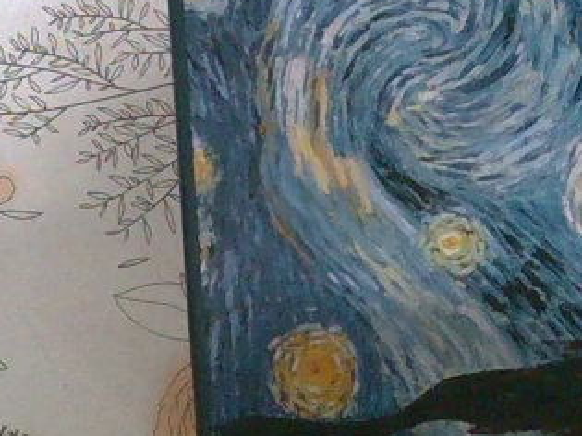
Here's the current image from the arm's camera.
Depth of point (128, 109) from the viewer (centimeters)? 19.6 cm
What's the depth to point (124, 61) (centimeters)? 20.1 cm
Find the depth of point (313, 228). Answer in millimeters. 108 mm
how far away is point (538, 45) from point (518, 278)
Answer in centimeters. 3.8 cm
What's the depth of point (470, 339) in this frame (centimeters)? 10.1 cm
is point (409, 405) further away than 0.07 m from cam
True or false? true
